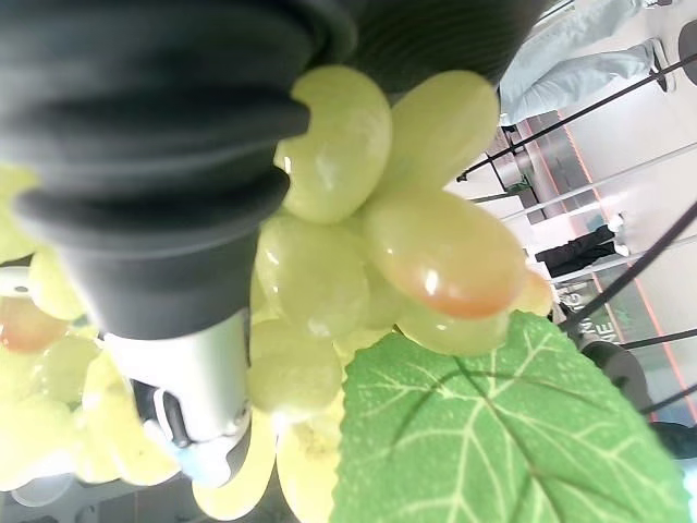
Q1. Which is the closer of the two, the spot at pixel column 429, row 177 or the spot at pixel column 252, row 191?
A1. That's the spot at pixel column 252, row 191.

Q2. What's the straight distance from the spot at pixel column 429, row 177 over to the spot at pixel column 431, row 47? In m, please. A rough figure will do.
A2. ~0.03 metres

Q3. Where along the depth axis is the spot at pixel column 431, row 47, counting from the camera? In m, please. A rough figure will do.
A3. Around 0.07 metres.

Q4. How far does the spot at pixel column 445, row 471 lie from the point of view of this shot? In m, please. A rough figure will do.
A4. The camera is 0.08 metres from the spot at pixel column 445, row 471.

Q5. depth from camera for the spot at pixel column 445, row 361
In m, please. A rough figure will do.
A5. Its depth is about 0.10 metres.

